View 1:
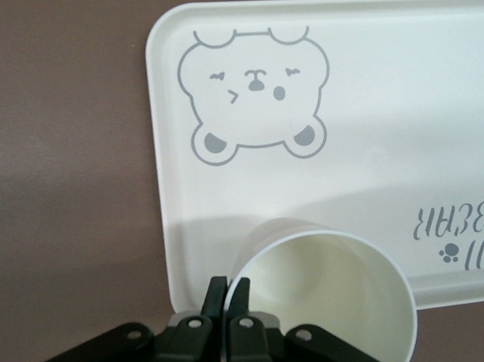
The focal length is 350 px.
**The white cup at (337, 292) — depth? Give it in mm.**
about 196 millimeters

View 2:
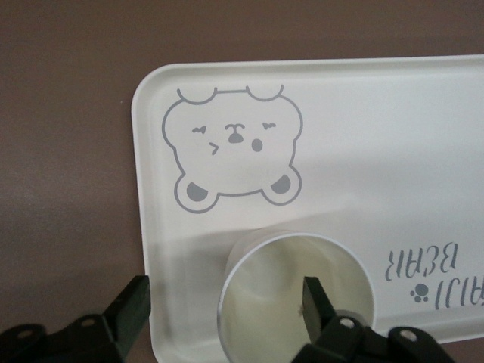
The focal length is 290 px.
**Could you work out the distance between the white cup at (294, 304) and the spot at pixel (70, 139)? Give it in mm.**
about 193 millimeters

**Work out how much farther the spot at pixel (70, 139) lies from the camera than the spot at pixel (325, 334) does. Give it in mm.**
about 103 millimeters

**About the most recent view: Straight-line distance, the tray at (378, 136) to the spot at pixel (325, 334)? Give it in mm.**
about 175 millimeters

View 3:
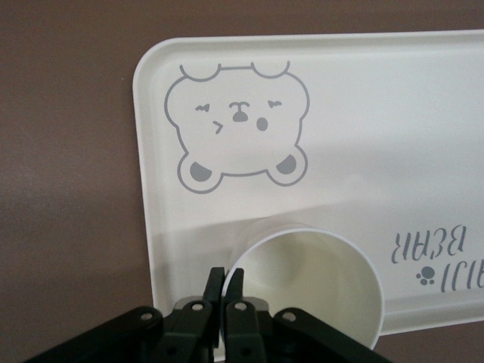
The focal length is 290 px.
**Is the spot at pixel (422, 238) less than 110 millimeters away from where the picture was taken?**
nope

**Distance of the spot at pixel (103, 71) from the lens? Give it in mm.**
about 200 millimeters

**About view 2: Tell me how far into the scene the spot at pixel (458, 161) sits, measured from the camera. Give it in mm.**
about 238 millimeters

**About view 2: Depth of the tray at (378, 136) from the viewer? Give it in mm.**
about 229 millimeters

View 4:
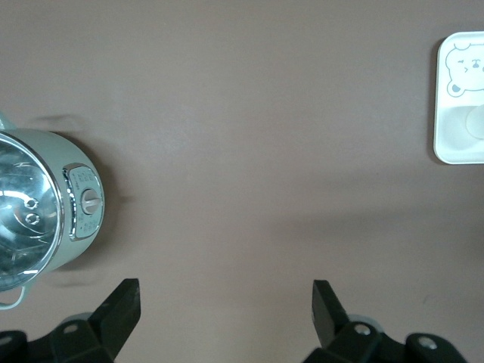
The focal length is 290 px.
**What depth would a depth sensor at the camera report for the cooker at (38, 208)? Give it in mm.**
about 482 millimeters

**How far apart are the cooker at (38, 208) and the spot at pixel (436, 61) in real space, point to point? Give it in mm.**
about 723 millimeters

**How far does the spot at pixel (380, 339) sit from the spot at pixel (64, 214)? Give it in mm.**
about 442 millimeters

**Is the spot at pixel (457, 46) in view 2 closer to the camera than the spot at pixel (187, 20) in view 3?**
nope

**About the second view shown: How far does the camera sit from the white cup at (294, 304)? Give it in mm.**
about 198 millimeters

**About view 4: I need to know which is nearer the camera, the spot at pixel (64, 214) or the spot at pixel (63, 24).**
the spot at pixel (64, 214)

